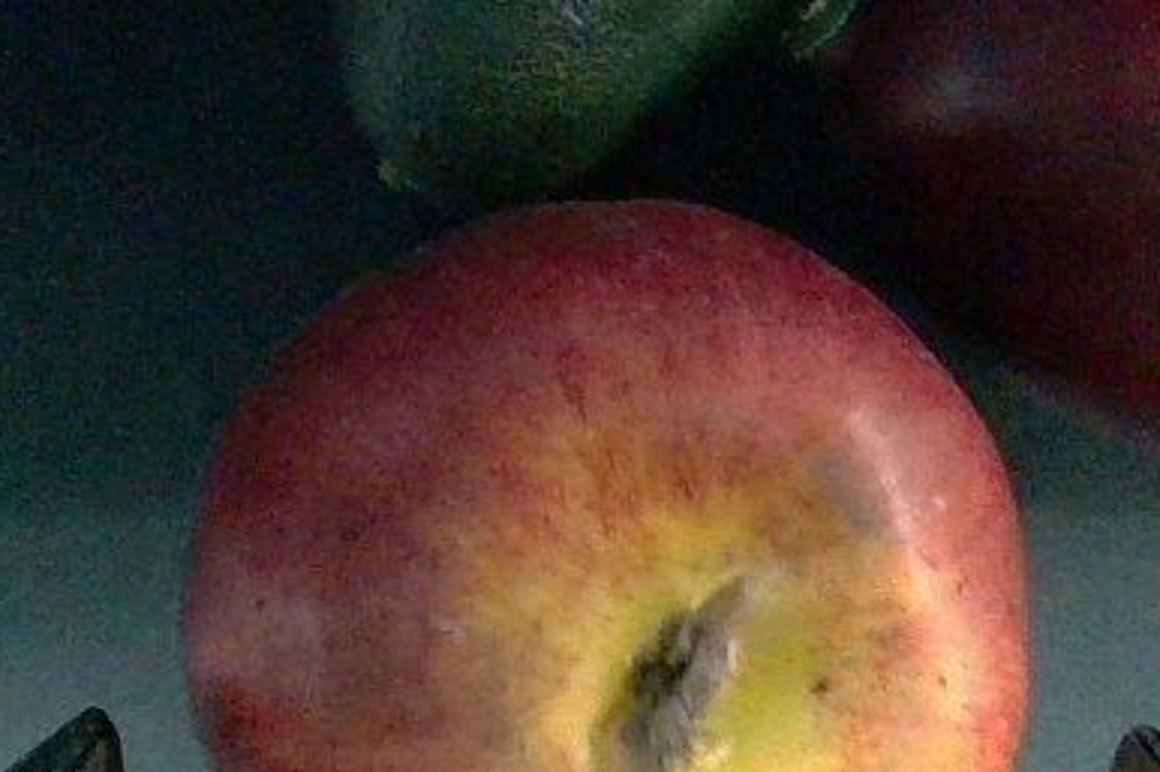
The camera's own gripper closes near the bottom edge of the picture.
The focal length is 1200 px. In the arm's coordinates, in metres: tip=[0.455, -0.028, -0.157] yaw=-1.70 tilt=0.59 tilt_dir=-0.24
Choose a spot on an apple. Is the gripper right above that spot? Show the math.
Apple: at (605, 617)
Where the gripper would land: (608, 763)
Gap right in the image ≈ -0.004 m
Gap up in the image ≈ 0.014 m
Image right, in the arm's axes = (cos(yaw), sin(yaw)) = (cos(-1.70), sin(-1.70)) = (-0.129, -0.992)
Image up, in the arm's axes = (-sin(yaw), cos(yaw)) = (0.992, -0.129)
Move = gap right × image right + gap up × image up = -0.004 × (-0.129, -0.992) + 0.014 × (0.992, -0.129) = (0.014, 0.002) m
New position = tip + move = (0.455, -0.028) + (0.014, 0.002) = (0.469, -0.026) m
Distance to move = √(0.014² + 0.002²) = 0.014 m
Lined up (within 0.02 m)? 0.014 < 0.02, so yes
